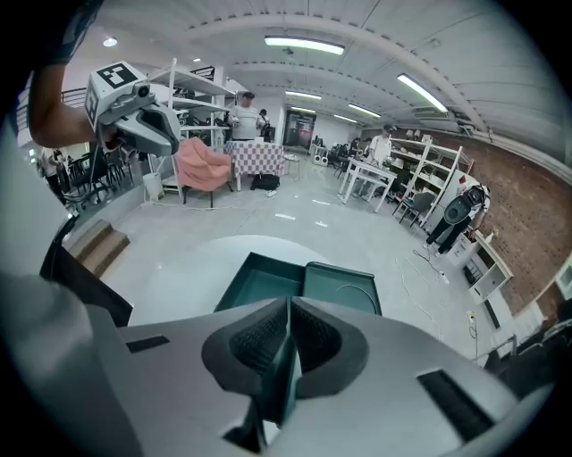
<question>what's the real distance the spot at column 176, row 232 to the spot at column 265, row 215</question>
<answer>approximately 1.13 metres</answer>
<question>what's the real distance the spot at column 181, row 220 to the spot at column 400, row 189</question>
<answer>approximately 5.32 metres</answer>
<question>what's the real distance the spot at column 318, row 170 to the spot at column 321, row 197</question>
<answer>approximately 2.52 metres</answer>
<question>Let me know the depth of the spot at column 265, row 215.</question>
<answer>approximately 1.82 metres</answer>
<question>please estimate depth for the spot at column 321, row 197</question>
<answer>approximately 2.60 metres</answer>
<question>Does the spot at column 353, row 228 appear deeper in the image than the spot at column 318, row 170? True or false?</question>
<answer>false</answer>
<question>Depth estimate for the spot at column 181, row 220, please.</question>
<answer>approximately 1.46 metres</answer>
<question>What distance is the spot at column 400, row 189 from the camera at?</question>
<answer>approximately 3.38 metres</answer>
